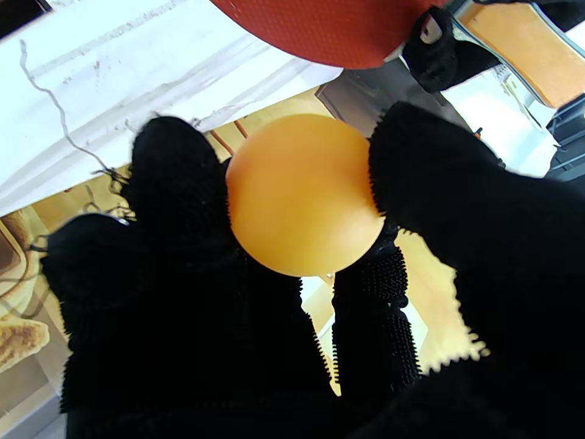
The picture puts the surface at (69, 124) at a depth of 0.33 metres.
Judging by eye, the surface at (228, 178) is 0.09 metres from the camera.
The z-distance from the camera to the surface at (194, 30) is 0.35 metres.
Measured in 3D, the distance from the surface at (69, 124) to the surface at (211, 220) is 0.33 metres.
The estimated depth of the surface at (448, 202) from the camera is 0.07 metres.
